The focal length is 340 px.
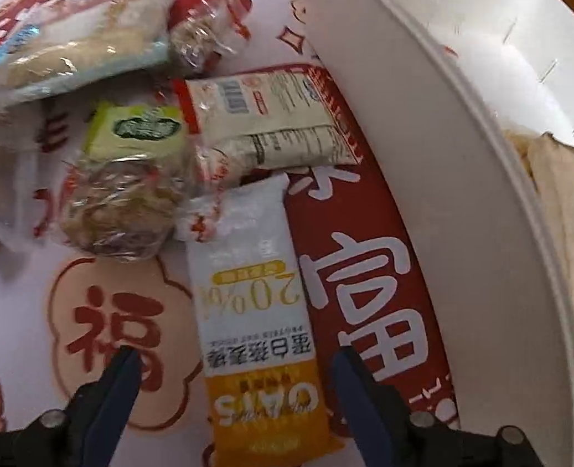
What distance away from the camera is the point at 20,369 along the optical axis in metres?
0.120

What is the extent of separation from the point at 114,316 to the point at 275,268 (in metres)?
0.078

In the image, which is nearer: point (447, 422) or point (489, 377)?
point (489, 377)

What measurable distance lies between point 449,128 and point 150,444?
0.171m

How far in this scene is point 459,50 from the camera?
0.228m

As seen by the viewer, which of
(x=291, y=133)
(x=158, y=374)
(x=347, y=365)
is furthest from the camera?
(x=291, y=133)

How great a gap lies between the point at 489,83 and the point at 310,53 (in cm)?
14.6

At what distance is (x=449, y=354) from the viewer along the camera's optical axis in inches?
5.37

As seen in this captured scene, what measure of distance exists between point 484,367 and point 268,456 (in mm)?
90

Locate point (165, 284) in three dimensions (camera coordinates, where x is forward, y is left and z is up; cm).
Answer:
(14.4, 5.4, -2.3)

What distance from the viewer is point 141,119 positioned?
0.521ft

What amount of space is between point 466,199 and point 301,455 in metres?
0.110

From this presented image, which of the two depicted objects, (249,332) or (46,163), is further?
(46,163)

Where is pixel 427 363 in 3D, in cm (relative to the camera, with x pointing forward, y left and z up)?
(14.2, -6.8, -5.9)

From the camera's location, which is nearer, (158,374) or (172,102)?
(158,374)

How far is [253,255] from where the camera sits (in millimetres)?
132

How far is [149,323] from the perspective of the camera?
0.450 feet

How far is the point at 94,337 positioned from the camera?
5.19 inches

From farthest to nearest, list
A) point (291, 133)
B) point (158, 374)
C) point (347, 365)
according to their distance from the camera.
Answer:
point (291, 133) > point (158, 374) > point (347, 365)

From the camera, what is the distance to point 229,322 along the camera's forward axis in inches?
4.85

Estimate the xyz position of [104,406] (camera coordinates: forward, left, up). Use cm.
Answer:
(7.2, 4.8, -4.6)

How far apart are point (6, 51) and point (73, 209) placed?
0.483 feet

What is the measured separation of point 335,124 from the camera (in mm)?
172
